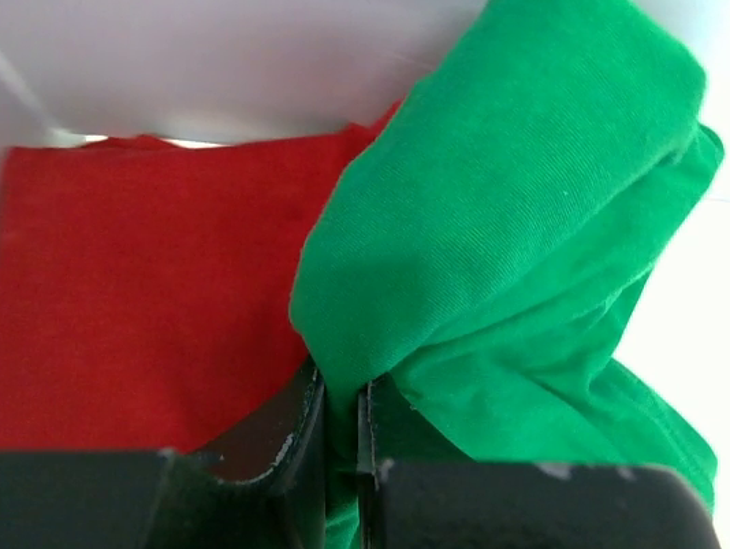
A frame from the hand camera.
the spot at [48, 394] camera range: 20.2 centimetres
depth at the spot at [599, 52]: 13.6 centimetres
farther-by the spot at [256, 43] vs the spot at [434, 293]: 7.0 centimetres
depth order the spot at [224, 459] vs the spot at [203, 167] - farther: the spot at [203, 167]
measured distance the spot at [434, 293] to the spot at [48, 394]: 16.6 centimetres
distance from camera to the spot at [137, 345]: 21.1 centimetres
